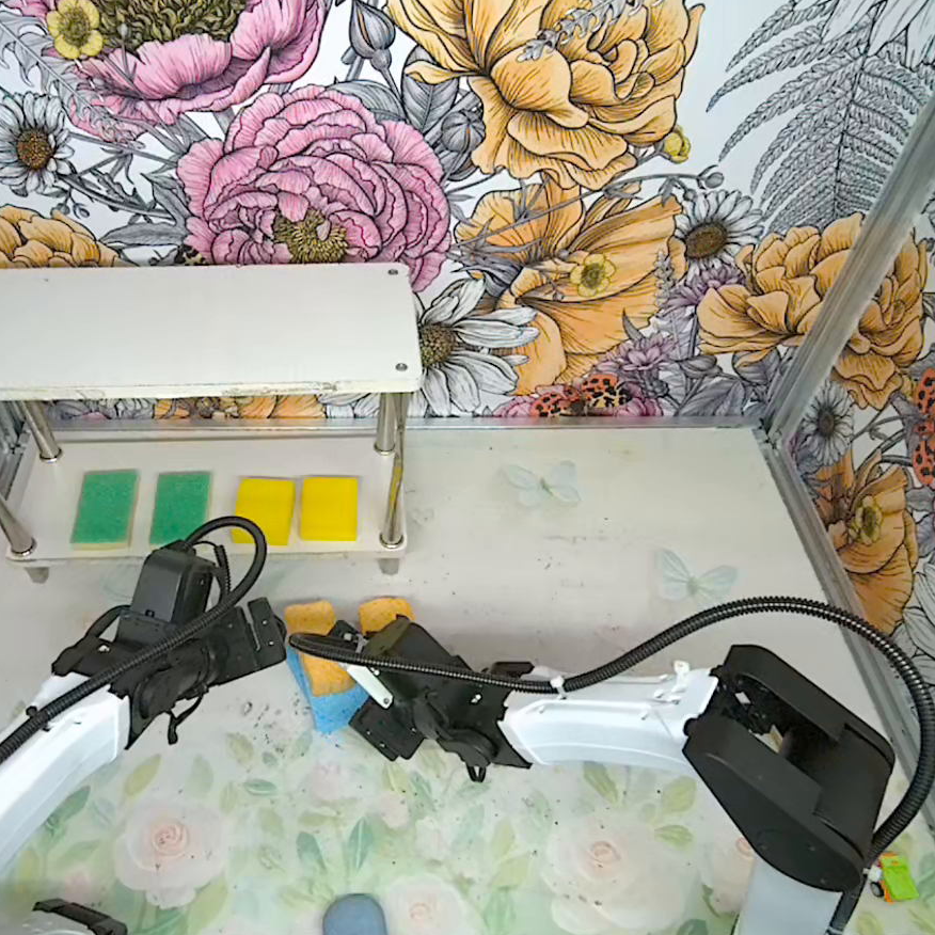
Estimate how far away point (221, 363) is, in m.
0.813
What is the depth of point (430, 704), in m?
0.726
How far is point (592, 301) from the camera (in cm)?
112.8
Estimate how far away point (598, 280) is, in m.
1.104
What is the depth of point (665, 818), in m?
0.861
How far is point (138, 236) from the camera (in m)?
1.045
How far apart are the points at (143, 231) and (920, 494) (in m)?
1.015
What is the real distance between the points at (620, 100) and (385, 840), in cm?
85.7
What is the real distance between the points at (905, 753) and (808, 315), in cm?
59.5
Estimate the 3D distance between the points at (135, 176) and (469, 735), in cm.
76.1
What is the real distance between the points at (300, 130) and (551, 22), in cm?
29.6
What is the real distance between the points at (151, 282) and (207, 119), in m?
0.211
